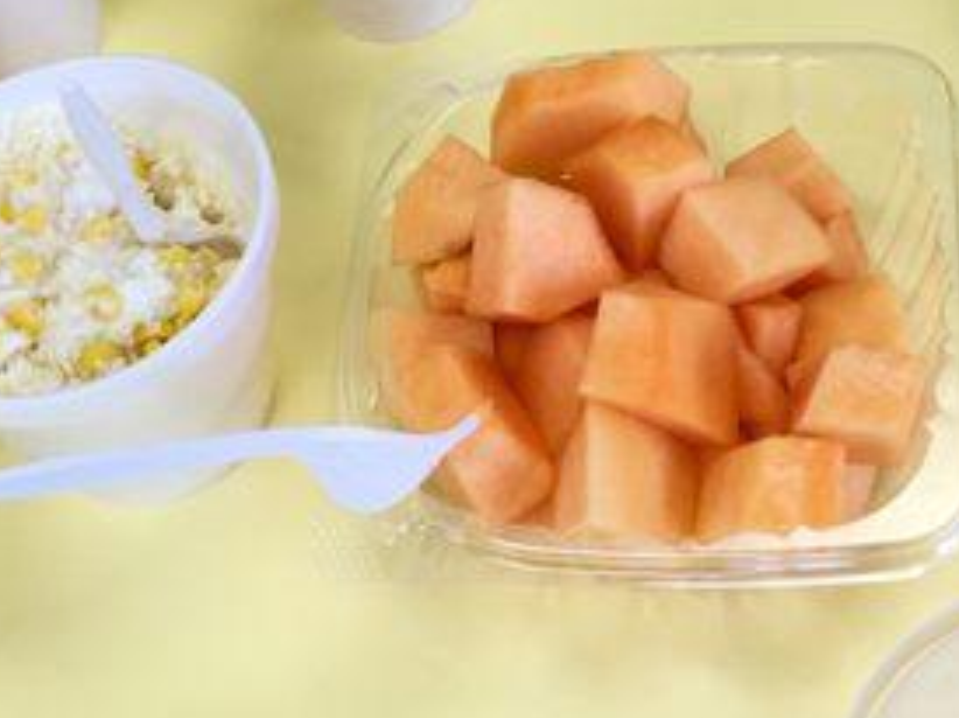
Looking at this picture, how long is the cantaloupe chunk at (579, 110)?

About 52 millimeters.

Tell me the distance from the viewpoint to the cantaloupe chunk at (579, 110).

About 714 millimeters.

